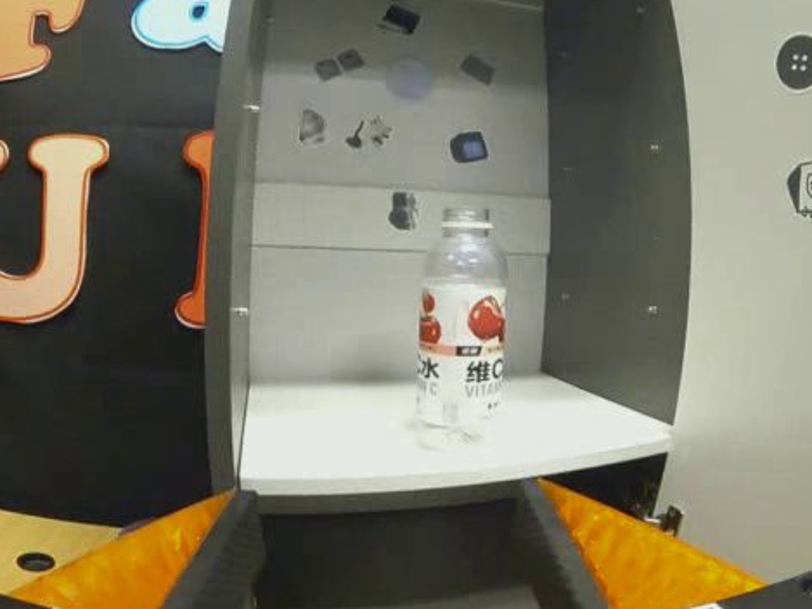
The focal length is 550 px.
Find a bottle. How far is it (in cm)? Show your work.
Position in the image: (466, 269)
Edges: (418, 327), (504, 329)
Size in the image = √((504 − 418)² + (329 − 327)²) = 86 px
Real size ≈ 6.2 cm
Distance from the camera = focal length × real size / size in the image = 550 × 6.2 / 86 = 39.7 cm
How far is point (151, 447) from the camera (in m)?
0.71
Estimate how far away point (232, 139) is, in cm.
30.1
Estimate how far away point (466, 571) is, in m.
0.46
